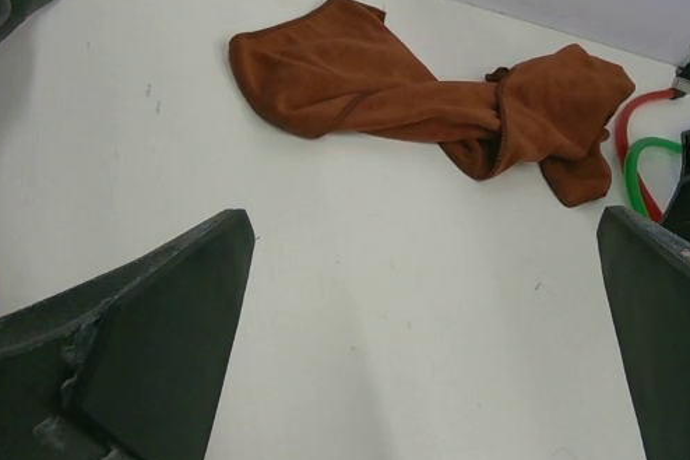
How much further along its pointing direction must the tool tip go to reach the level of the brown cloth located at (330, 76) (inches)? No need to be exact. Still 10 inches.
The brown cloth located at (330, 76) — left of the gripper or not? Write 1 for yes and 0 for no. 1
